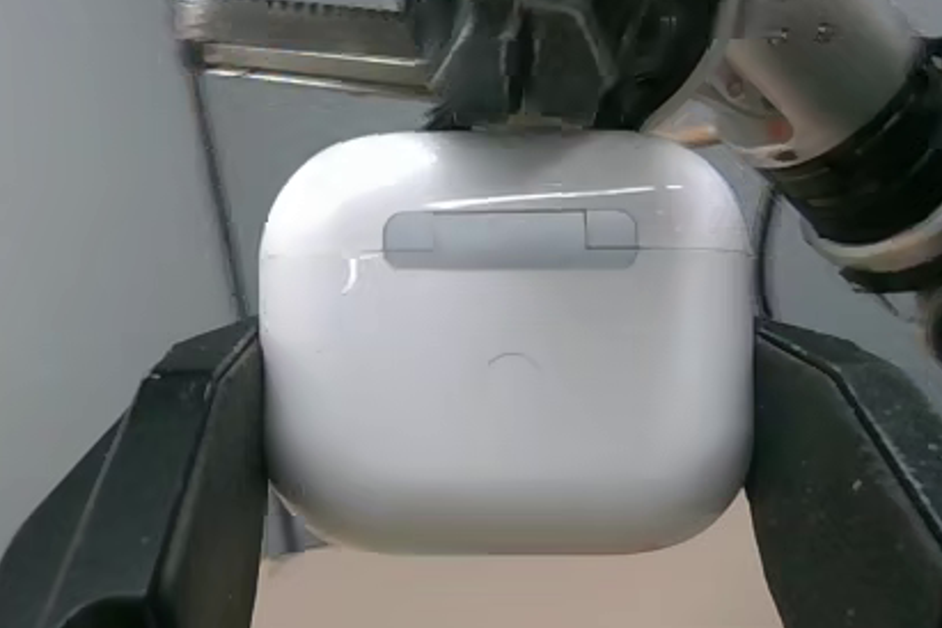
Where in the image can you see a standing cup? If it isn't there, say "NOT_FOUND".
NOT_FOUND
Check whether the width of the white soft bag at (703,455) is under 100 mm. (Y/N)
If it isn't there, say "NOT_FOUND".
NOT_FOUND
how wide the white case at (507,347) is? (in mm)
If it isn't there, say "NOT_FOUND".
about 50 mm
